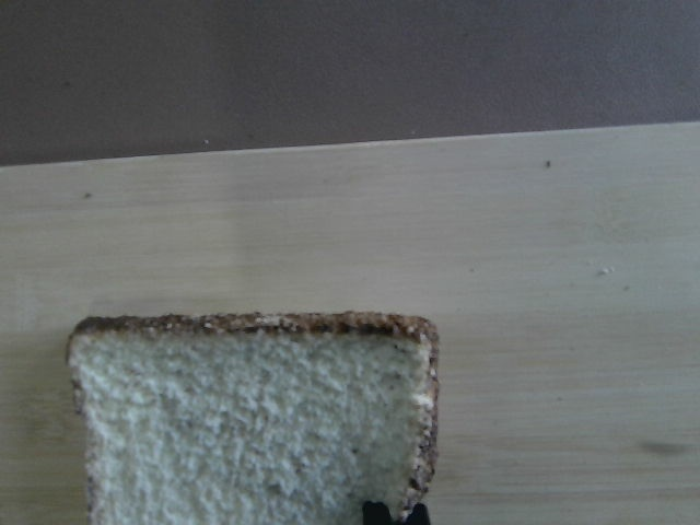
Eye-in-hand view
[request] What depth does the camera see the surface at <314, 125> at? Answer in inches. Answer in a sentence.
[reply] The z-distance from the camera to the surface at <314, 125> is 6.7 inches.
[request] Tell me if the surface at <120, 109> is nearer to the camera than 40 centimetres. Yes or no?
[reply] yes
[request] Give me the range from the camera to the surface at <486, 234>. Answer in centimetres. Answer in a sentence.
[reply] From the viewpoint of this photo, the surface at <486, 234> is 15.4 centimetres away.
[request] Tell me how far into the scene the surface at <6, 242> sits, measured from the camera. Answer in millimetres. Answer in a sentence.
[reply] The distance from the camera to the surface at <6, 242> is 162 millimetres.
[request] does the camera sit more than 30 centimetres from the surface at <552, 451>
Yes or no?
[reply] no
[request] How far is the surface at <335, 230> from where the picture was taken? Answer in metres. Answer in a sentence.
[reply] The surface at <335, 230> has a depth from the camera of 0.157 metres.
